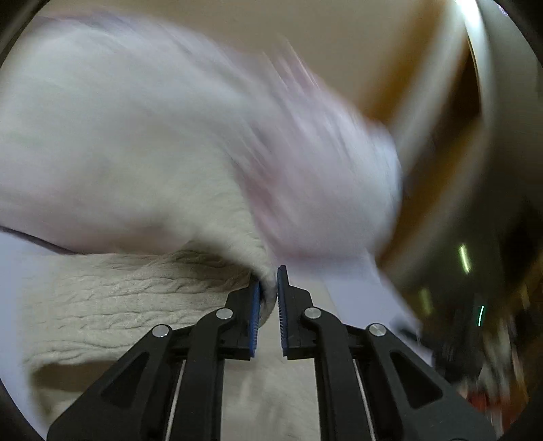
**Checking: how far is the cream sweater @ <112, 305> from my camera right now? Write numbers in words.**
fifteen centimetres

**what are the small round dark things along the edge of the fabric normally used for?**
they're buttons, used to fasten a piece of clothing closed.

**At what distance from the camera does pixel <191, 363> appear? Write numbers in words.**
five centimetres

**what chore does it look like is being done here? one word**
folding

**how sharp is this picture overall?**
it's pretty blurry across most of the frame, with the dark trim near the bottom looking clearer.

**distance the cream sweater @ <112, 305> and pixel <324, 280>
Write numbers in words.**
thirty-five centimetres

